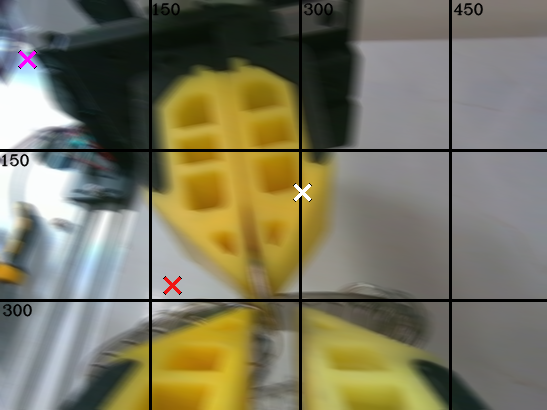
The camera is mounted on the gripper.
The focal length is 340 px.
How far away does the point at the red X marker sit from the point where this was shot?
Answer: Looks like 31.7 cm.
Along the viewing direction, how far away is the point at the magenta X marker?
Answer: Roughly 57.5 cm from the viewpoint.
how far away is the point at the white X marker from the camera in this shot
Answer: It's roughly 8.6 cm from the lens.
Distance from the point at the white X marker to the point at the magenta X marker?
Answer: Looks like 69.7 cm.
